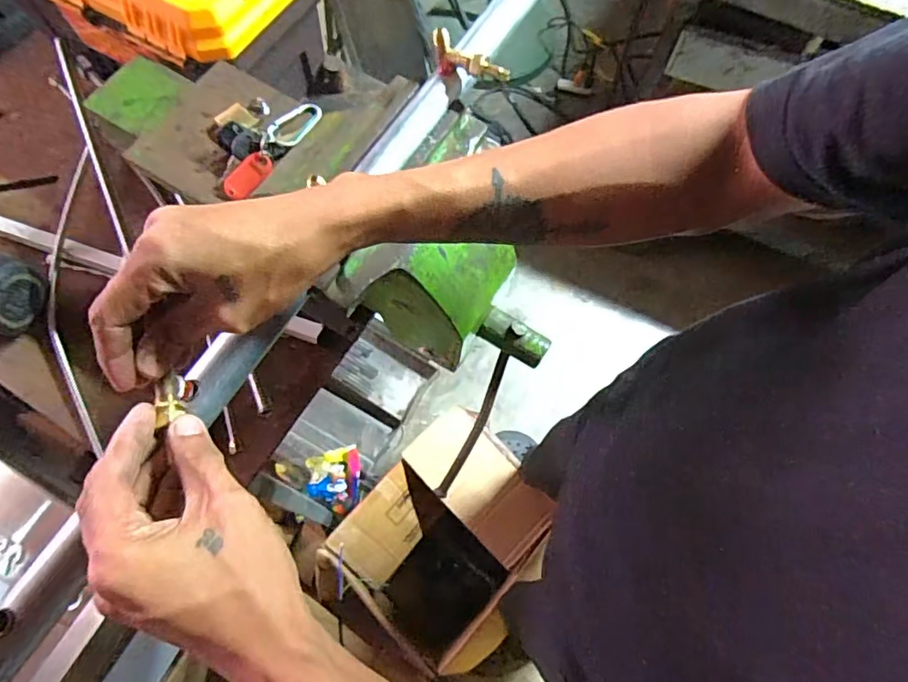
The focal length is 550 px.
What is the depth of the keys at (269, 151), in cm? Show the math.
Edges: (314, 103), (225, 198)
Physical size ≈ 11.6 cm
Apparent size = √((314 - 225)² + (198 - 103)²) = 130 px
Distance = focal length · physical size / apparent size = 550 · 11.6 / 130 = 49.1 cm
